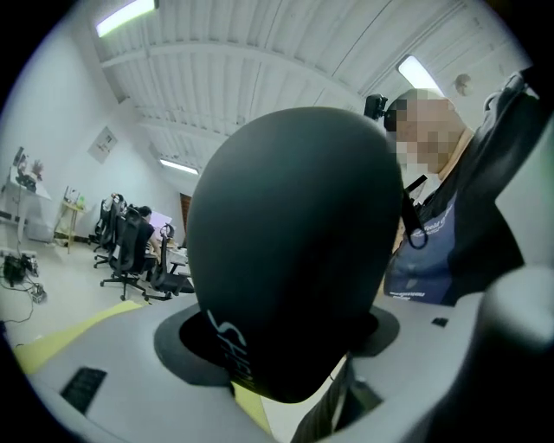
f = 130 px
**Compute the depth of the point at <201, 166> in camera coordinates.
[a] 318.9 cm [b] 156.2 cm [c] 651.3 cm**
[a] 318.9 cm

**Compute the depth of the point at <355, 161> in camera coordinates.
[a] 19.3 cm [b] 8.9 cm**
[b] 8.9 cm

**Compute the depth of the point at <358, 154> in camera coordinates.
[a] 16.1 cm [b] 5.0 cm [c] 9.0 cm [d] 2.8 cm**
[c] 9.0 cm

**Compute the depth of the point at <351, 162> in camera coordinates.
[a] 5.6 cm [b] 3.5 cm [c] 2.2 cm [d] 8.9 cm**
[d] 8.9 cm

